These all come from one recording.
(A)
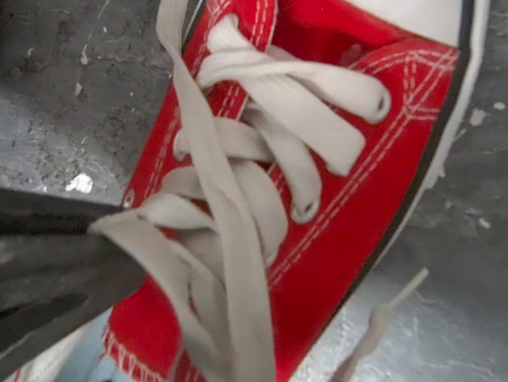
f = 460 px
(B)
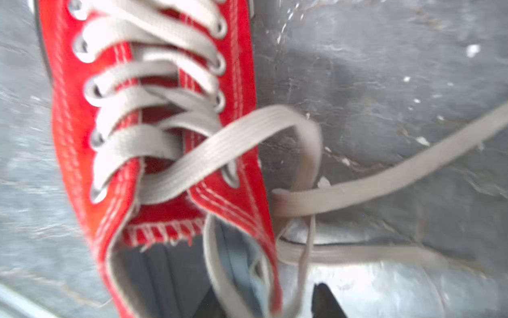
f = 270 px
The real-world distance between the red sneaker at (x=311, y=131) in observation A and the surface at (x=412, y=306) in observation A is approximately 8.0 cm.
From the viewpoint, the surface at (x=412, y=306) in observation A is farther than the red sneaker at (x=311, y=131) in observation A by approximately 4.6 cm.
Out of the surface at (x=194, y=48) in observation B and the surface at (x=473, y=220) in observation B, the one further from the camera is the surface at (x=473, y=220) in observation B.
